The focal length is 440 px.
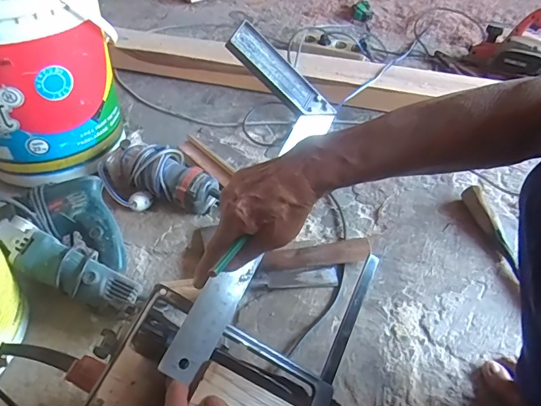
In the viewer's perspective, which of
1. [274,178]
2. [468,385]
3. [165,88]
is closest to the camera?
[274,178]

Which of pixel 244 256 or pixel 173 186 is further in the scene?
pixel 173 186

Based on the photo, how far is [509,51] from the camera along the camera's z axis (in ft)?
3.633

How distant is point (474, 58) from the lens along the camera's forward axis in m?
1.194

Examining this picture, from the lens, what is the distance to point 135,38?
3.645 ft

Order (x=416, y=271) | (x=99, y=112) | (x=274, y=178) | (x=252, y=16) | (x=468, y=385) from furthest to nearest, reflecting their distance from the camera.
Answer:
1. (x=252, y=16)
2. (x=99, y=112)
3. (x=416, y=271)
4. (x=468, y=385)
5. (x=274, y=178)

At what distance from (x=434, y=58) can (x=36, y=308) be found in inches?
43.88

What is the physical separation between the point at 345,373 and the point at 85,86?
0.631m

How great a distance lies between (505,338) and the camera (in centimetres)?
65.7

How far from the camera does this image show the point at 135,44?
42.70 inches

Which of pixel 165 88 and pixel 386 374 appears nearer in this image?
pixel 386 374

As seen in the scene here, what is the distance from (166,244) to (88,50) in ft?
1.161

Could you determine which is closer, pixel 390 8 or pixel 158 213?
pixel 158 213

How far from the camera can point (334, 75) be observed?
102.2 cm

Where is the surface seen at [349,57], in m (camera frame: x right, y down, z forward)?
(0.202, -0.373, 1.124)

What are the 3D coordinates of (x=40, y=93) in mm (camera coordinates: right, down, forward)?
(-373, -177, 707)

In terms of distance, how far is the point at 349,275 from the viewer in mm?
726

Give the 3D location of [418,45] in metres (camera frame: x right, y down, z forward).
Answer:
(0.430, -0.459, 1.273)

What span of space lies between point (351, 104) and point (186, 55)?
16.41 inches

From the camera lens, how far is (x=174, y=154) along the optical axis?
0.818m

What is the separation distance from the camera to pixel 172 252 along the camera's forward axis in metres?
0.761

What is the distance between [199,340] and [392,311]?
377 millimetres

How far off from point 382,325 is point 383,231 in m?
0.192
